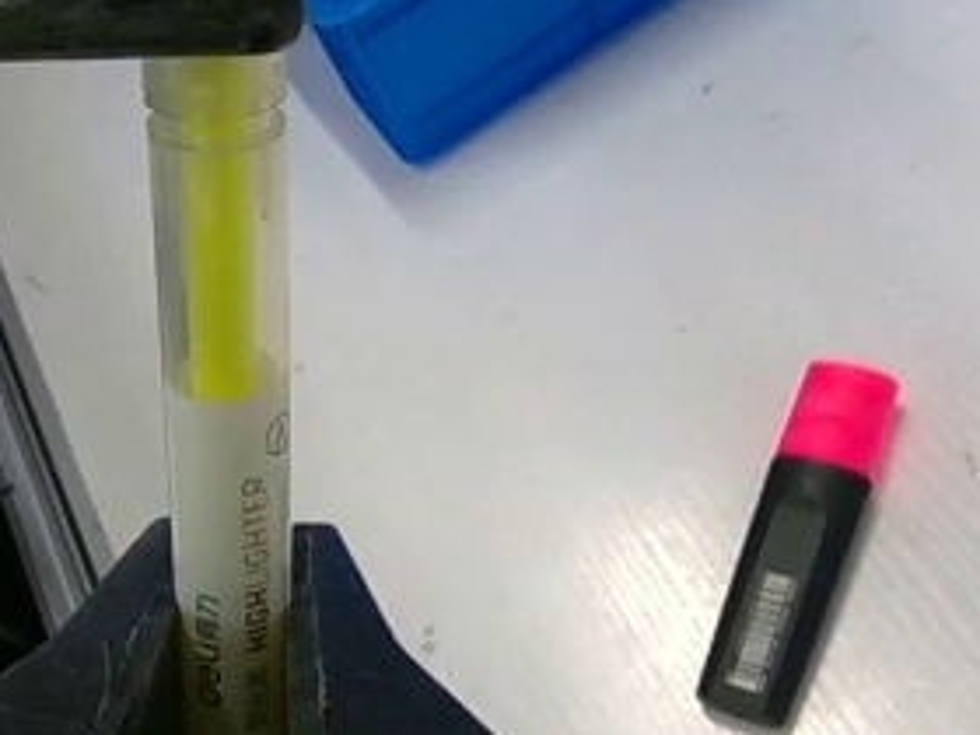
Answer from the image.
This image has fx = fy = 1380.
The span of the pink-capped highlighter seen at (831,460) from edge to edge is 2.6 centimeters.
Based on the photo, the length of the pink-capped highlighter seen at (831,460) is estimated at 10.4 centimeters.
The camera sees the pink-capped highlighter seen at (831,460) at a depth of 37.5 centimeters.
